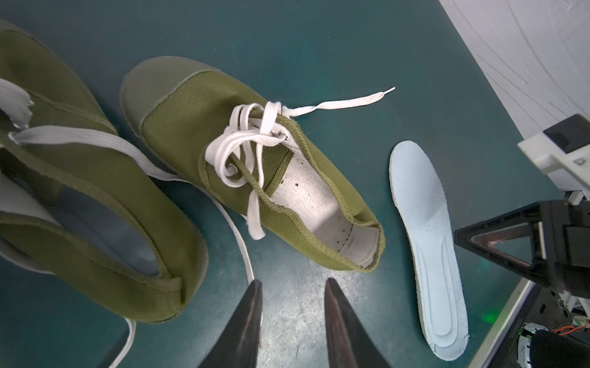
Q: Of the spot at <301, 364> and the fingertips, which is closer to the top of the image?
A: The fingertips.
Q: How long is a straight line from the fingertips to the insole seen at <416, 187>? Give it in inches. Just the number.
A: 9.4
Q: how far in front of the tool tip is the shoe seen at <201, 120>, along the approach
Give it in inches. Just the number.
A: 4.2
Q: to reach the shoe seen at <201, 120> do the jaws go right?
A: No.
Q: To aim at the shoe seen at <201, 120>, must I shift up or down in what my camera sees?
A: up
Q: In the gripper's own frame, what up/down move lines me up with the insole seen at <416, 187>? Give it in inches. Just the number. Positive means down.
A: 1.7
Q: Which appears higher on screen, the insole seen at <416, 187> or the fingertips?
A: The insole seen at <416, 187>.
